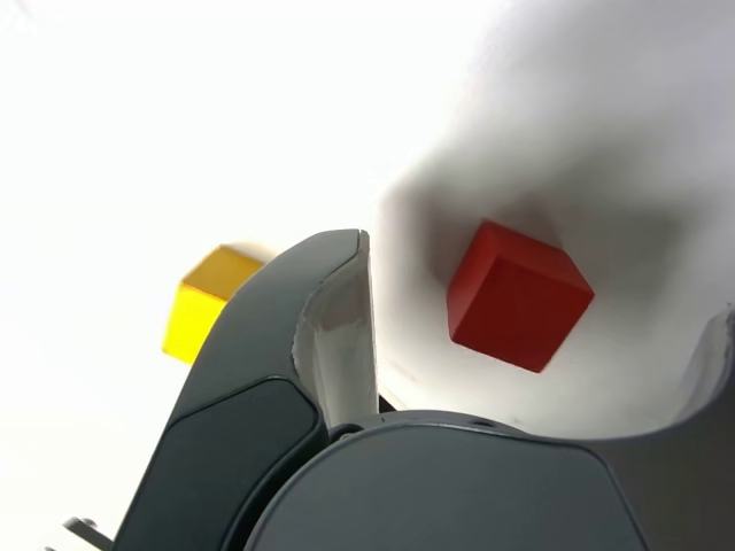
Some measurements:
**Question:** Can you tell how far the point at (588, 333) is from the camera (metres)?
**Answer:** Maybe 0.215 m.

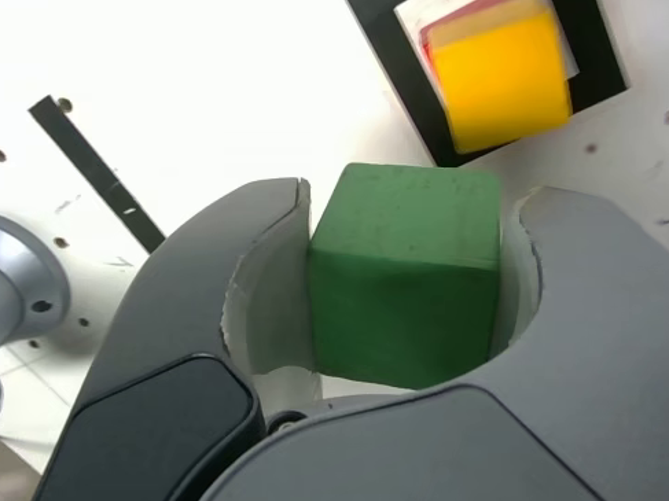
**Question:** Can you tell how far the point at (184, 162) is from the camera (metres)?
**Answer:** Maybe 0.308 m.

